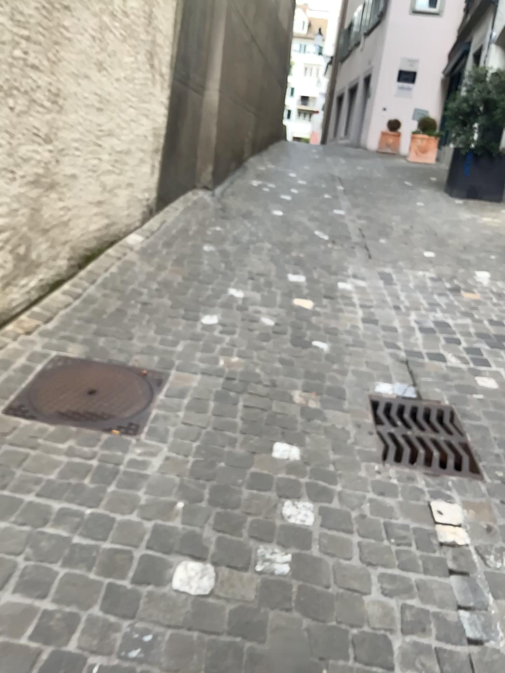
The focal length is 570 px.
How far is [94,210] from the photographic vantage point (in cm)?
334

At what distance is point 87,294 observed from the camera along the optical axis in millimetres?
3082

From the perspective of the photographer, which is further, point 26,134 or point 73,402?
point 26,134

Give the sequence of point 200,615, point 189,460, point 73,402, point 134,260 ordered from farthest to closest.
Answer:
1. point 134,260
2. point 73,402
3. point 189,460
4. point 200,615

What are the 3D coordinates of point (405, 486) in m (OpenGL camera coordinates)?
(0.53, -0.55, -1.98)

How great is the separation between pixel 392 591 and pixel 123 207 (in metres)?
3.06

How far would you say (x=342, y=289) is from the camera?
373cm

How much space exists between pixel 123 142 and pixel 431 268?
2.46 m

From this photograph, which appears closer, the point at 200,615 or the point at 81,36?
the point at 200,615

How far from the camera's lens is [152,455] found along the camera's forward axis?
1932 millimetres

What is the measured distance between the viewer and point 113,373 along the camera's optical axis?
2398mm

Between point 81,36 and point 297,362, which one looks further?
point 81,36

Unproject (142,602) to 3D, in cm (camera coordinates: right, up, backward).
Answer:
(-27, -67, -140)

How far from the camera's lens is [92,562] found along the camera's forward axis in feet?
4.85

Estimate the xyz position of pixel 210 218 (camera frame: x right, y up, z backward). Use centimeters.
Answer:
(-35, 96, -490)

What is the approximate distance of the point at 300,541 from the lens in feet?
5.42

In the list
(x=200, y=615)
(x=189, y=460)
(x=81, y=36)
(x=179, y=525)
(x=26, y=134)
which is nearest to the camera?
(x=200, y=615)

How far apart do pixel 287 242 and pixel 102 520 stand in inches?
128

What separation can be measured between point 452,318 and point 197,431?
2.01 m

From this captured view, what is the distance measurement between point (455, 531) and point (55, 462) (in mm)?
1291

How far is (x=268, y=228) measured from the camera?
190 inches

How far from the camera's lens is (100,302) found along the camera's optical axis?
3.03 m

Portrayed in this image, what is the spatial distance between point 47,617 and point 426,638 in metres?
0.93
